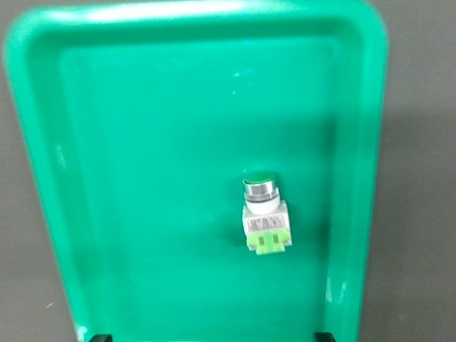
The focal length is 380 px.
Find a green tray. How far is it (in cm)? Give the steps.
Pixel: (152, 104)
Edges: (41, 197), (372, 184)
Size in the image = √((372 − 41)² + (197 − 184)²) = 331 px
Physical size ≈ 26.2 cm
Distance = focal length × physical size ÷ size in the image = 380 × 26.2 ÷ 331 = 30.1 cm
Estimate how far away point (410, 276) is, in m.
0.350
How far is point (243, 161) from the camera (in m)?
0.311
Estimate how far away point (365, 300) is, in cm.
36.2
